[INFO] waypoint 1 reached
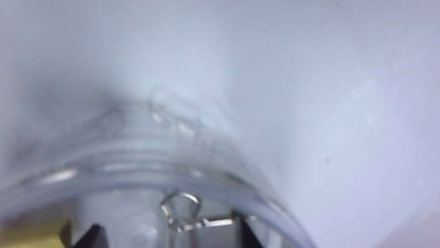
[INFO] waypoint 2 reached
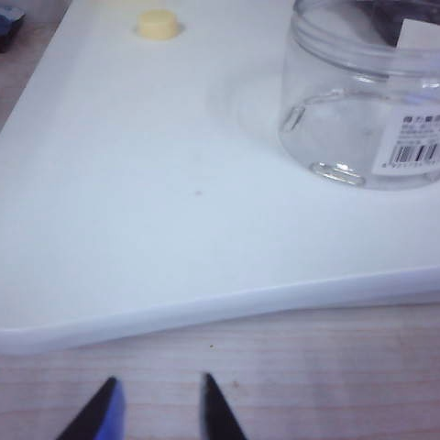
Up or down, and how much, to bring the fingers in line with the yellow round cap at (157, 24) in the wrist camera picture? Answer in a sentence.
Move 6 cm up.

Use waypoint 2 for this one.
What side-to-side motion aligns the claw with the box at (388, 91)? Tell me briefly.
Estimate: 8 cm to the right.

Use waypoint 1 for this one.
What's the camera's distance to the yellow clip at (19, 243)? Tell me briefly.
Maybe 11 cm.

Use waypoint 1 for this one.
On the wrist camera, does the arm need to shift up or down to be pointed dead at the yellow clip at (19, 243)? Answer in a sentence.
Nudge it down.

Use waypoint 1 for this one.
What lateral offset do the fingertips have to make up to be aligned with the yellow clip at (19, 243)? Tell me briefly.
Maybe 5 cm to the left.

